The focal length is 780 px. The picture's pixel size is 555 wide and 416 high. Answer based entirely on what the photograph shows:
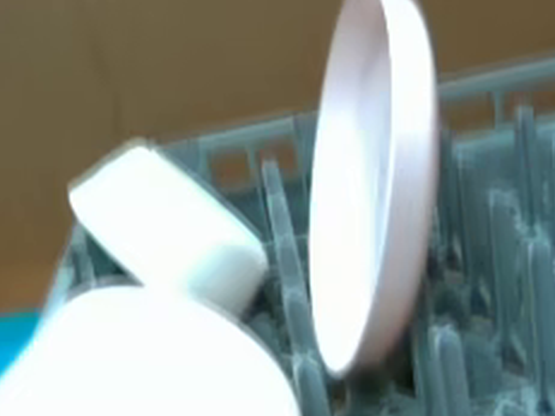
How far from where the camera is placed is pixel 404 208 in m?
0.292

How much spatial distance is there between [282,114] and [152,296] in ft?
1.086

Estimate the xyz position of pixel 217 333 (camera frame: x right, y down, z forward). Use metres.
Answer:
(-0.024, 0.049, 0.306)

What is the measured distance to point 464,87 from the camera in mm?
528

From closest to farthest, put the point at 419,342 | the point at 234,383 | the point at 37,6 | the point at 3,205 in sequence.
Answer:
the point at 234,383, the point at 419,342, the point at 37,6, the point at 3,205

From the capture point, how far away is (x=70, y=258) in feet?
1.317

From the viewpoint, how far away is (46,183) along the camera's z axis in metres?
0.642

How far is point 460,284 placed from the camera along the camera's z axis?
463 millimetres

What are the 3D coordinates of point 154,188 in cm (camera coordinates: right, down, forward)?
(-6.3, -1.0, 39.6)

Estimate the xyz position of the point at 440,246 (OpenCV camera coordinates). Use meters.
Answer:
(0.100, 0.024, 0.493)

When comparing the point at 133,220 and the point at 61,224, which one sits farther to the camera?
the point at 61,224

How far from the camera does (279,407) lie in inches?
11.10

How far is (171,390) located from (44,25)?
0.408 m

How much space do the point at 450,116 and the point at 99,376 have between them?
360 mm

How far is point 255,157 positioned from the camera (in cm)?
53.9

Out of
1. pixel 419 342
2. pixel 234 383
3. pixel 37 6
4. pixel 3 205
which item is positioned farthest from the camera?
pixel 3 205

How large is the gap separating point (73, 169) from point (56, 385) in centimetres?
41.1

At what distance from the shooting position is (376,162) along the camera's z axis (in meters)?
0.413

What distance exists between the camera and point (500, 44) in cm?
59.1

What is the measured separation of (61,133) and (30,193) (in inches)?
2.50

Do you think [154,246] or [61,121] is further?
[61,121]

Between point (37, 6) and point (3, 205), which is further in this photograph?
point (3, 205)

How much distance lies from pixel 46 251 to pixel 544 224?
405 mm
